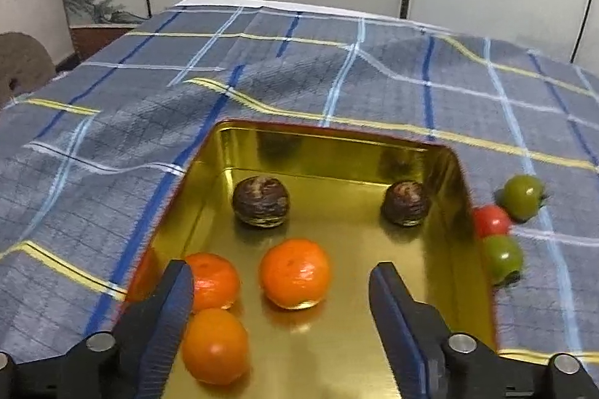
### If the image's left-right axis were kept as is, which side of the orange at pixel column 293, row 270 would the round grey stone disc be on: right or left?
left

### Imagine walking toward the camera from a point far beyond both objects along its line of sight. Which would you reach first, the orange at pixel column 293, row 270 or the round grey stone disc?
the round grey stone disc

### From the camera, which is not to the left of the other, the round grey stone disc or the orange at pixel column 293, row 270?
the orange

